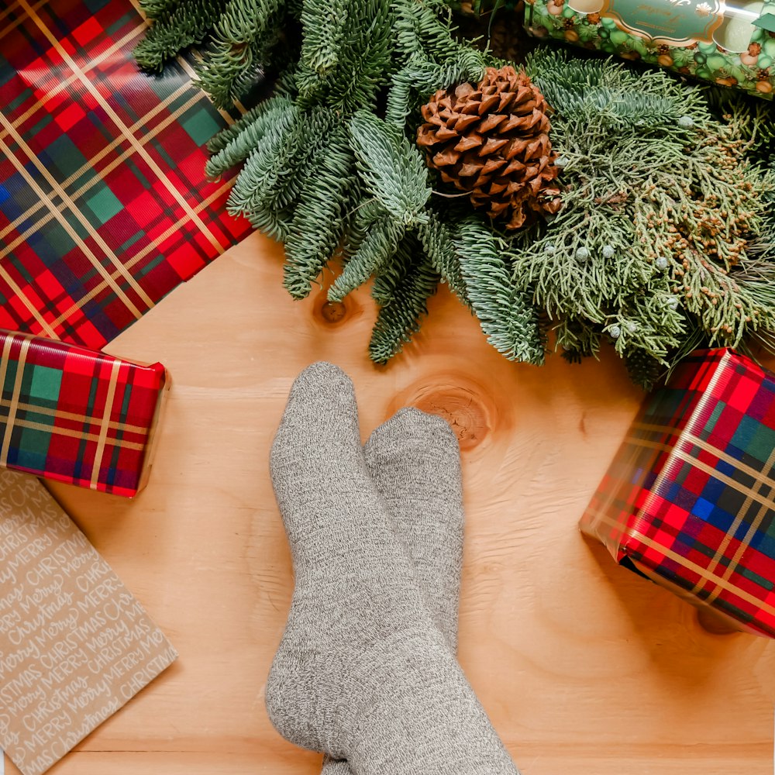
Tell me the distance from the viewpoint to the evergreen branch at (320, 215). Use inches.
About 26.2 in.
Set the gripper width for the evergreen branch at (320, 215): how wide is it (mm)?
Best guess: 36 mm.
